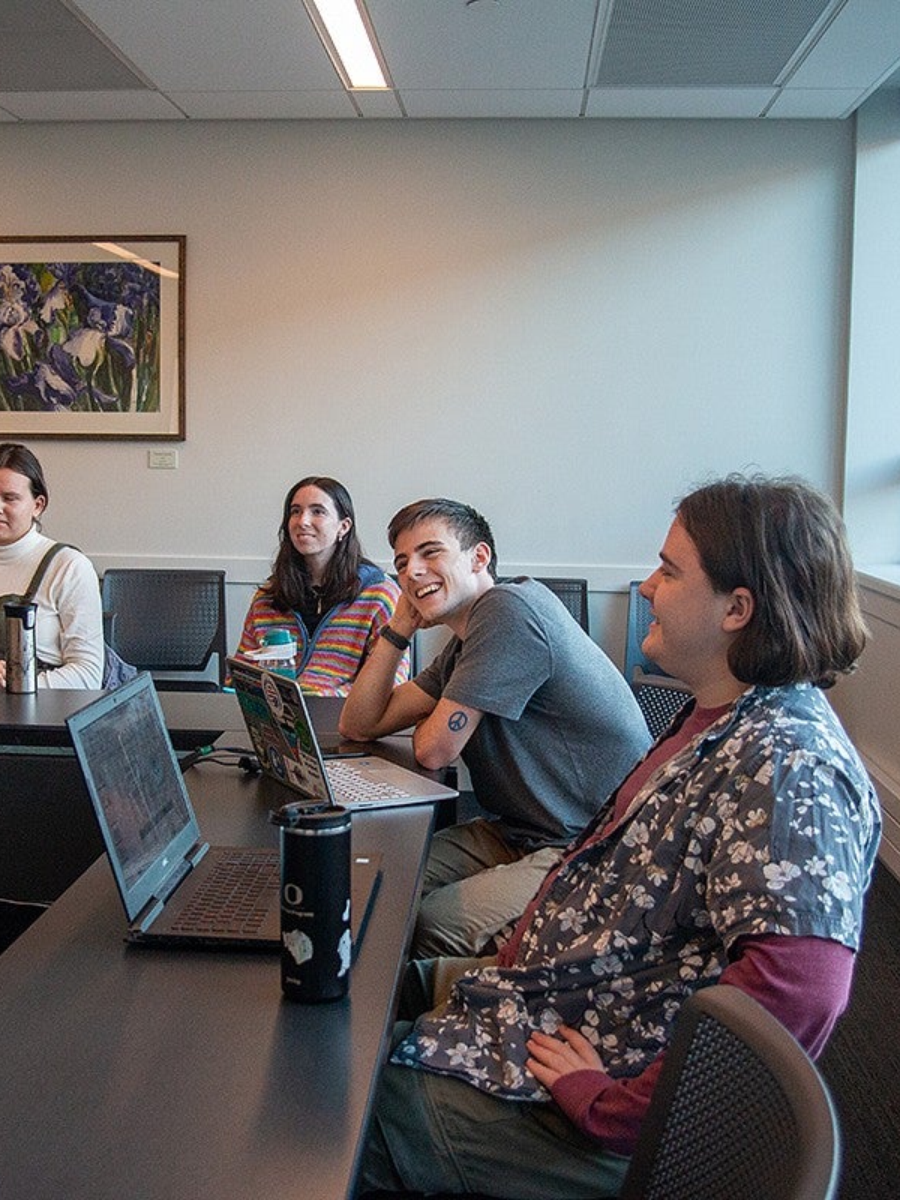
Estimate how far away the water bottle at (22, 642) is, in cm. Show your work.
Edge pixels: (20, 601), (21, 694)
Physical span ≈ 21.3 cm
Span in the image = √((21 − 20)² + (694 − 601)²) = 93 px
Focal length ≈ 1290 px
Depth = focal length × physical span / span in the image = 1290 × 21.3 / 93 = 295.5 cm
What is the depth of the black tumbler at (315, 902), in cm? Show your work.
Edge pixels: (313, 802), (317, 1003)
Physical span ≈ 21.2 cm
Span in the image = √((317 − 313)² + (1003 − 802)²) = 201 px
Depth = focal length × physical span / span in the image = 1290 × 21.2 / 201 = 136.1 cm
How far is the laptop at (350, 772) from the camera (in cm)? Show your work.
Edge pixels: (232, 658), (442, 801)
Physical span ≈ 44.2 cm
Span in the image = √((442 − 232)² + (801 − 658)²) = 254 px
Depth = focal length × physical span / span in the image = 1290 × 44.2 / 254 = 224.5 cm
